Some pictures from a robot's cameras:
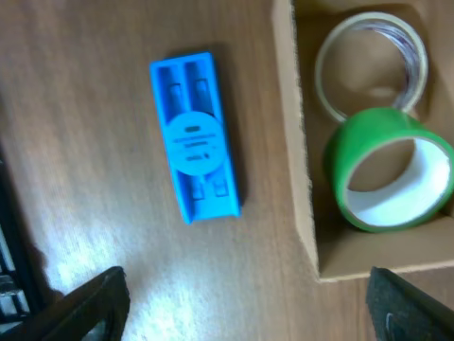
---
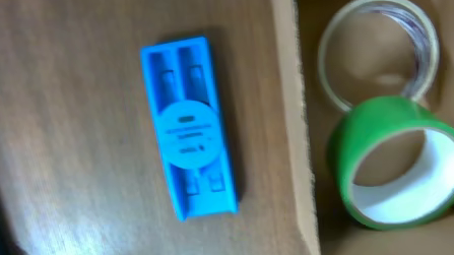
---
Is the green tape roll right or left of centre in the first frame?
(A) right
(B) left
(A)

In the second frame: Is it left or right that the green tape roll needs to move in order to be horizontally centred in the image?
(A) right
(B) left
(B)

